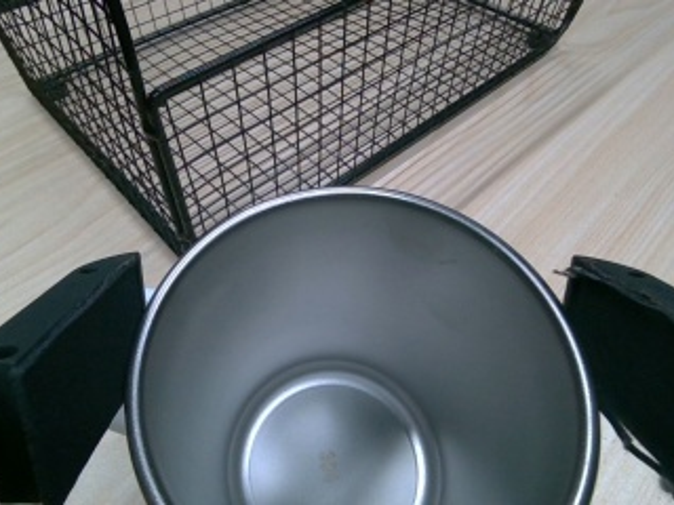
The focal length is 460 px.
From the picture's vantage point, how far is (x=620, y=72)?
0.337m

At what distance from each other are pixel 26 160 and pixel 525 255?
28.2cm

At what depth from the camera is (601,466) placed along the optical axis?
173mm

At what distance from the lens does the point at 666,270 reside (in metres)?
0.230

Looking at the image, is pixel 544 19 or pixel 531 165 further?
pixel 544 19

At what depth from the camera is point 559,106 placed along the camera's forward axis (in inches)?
12.16

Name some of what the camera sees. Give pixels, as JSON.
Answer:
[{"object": "black wire basket", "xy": [215, 116]}, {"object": "cup", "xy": [363, 369]}]

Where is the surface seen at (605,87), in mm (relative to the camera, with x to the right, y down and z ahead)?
(186, -115, 325)

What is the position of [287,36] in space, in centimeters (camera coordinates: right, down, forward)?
(-1.7, -7.4, 15.6)

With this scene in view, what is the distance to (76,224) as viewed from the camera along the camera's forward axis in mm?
231

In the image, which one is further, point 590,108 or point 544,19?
point 544,19

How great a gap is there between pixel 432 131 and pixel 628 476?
0.201 meters

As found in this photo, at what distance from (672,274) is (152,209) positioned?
258 mm

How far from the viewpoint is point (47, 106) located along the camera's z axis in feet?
0.914

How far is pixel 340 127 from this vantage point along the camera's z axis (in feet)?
0.919

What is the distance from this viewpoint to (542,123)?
11.68 inches

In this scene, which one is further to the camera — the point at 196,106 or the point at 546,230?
the point at 196,106

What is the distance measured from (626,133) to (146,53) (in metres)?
0.331
